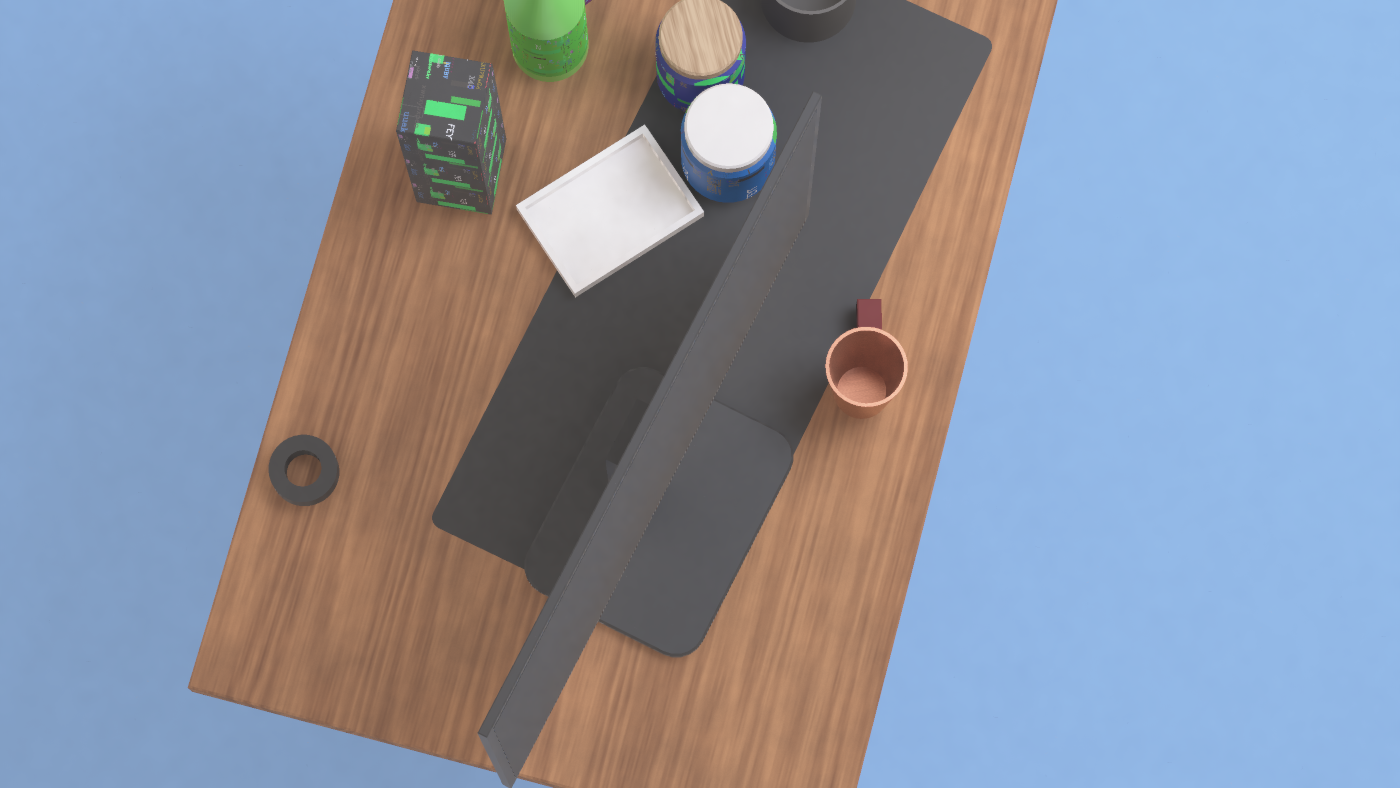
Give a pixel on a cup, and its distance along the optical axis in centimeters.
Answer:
(865, 371), 306.5 centimeters

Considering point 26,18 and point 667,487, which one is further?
point 26,18

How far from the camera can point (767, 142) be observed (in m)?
3.009

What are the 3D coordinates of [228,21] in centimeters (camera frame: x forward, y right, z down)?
(393.2, -52.9, -41.8)

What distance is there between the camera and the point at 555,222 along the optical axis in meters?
3.096

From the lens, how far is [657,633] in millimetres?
3008

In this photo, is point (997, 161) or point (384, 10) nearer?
point (997, 161)

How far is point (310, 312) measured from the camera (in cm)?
308.1

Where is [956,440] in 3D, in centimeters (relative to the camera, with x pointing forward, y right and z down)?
(382.6, 28.0, 5.1)

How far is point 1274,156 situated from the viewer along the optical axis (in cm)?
389.7

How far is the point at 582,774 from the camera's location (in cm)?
299.2

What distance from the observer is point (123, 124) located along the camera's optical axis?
12.813ft

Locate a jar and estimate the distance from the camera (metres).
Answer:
[728,143], 3.008 metres

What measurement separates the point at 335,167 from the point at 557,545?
0.991m

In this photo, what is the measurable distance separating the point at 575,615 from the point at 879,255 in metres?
0.520

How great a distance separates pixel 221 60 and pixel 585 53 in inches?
36.01

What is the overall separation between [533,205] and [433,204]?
0.089 meters

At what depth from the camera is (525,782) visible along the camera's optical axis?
12.283 ft

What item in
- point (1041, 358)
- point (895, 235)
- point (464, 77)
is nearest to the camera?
point (464, 77)
